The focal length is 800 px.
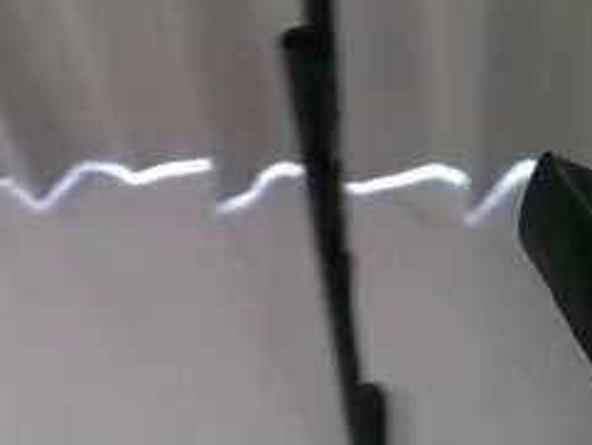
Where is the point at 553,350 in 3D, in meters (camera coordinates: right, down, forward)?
(0.351, 0.177, 1.184)

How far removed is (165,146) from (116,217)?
0.173m

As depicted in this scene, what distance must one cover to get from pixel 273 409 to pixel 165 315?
25.0 cm

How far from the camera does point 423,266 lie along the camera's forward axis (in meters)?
1.308

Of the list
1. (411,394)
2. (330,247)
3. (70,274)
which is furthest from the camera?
(70,274)

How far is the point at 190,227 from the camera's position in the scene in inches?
56.28

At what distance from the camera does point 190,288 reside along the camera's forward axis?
4.371 feet

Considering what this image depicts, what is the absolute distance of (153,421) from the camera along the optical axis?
3.827ft

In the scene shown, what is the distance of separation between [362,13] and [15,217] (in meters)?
0.766

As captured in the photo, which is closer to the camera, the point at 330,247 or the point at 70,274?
the point at 330,247

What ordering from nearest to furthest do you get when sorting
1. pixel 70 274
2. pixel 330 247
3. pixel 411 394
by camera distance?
pixel 330 247, pixel 411 394, pixel 70 274

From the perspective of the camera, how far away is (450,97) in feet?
4.227

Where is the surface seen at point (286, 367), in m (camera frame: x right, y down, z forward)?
(-0.017, 0.217, 1.215)

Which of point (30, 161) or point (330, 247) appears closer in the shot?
point (330, 247)

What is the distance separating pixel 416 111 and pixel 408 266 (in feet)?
0.819

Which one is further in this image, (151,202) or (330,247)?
(151,202)

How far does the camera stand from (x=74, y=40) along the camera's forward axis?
124.2cm

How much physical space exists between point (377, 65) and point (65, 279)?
2.105 ft

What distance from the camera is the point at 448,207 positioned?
138.7 centimetres

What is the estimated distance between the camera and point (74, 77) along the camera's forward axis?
1.297m

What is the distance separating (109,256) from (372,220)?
46.3cm

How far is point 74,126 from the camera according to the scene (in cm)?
137.9

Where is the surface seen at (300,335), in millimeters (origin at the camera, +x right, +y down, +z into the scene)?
(5, 174, 1250)
